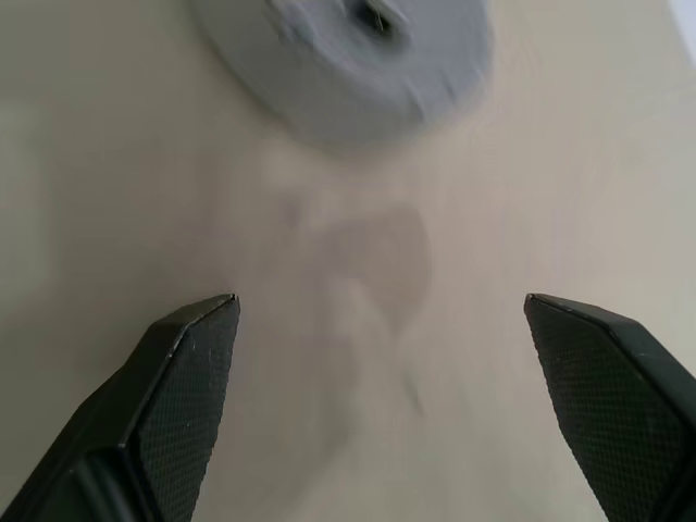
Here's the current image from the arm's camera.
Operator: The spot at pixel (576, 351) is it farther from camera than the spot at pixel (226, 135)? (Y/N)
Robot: N
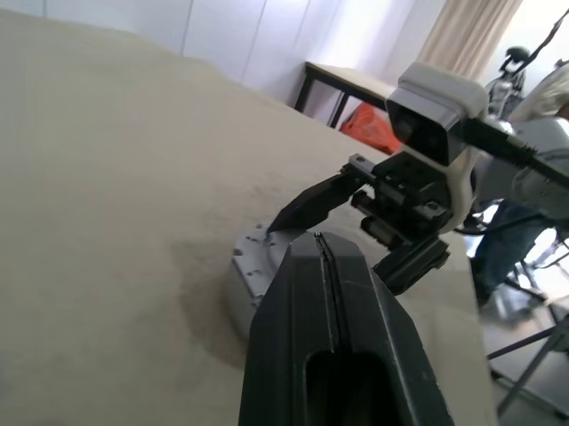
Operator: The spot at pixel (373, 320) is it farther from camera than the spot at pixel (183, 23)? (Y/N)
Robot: N
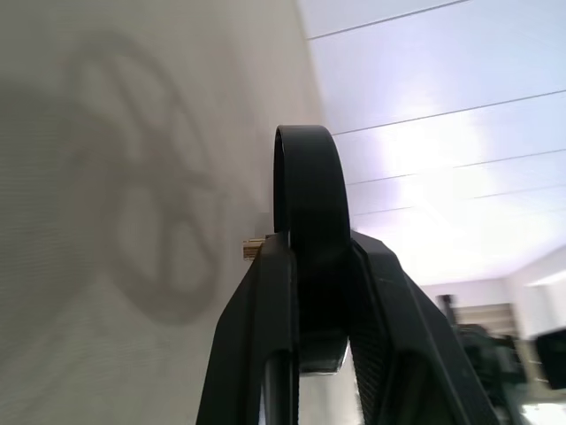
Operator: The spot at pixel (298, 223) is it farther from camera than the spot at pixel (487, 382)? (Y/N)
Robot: N
